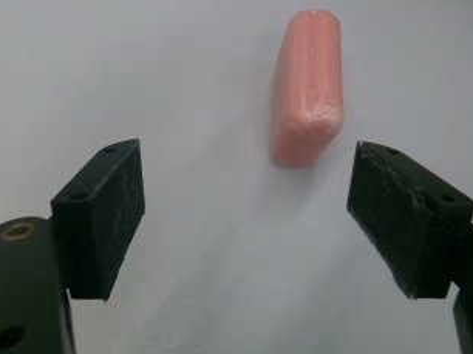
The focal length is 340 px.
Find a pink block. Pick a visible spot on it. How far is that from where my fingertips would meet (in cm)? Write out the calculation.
Where the fingertips would meet: pixel (240, 157), depth ≈ 10.8 cm
Pink block: pixel (308, 87), depth ≈ 16.5 cm
Forward = object depth − fingertip depth = 16.5 − 10.8 = 5.7 cm
Right of the fingertips ≈ 3.6 cm
Down from the fingertips ≈ -3.7 cm
Straight-line distance = √(forward² + right² + down²) = √(5.7² + 3.6² + (-3.7)²) = 7.7 cm
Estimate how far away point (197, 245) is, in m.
0.187
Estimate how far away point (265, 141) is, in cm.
21.2
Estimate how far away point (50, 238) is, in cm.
7.1
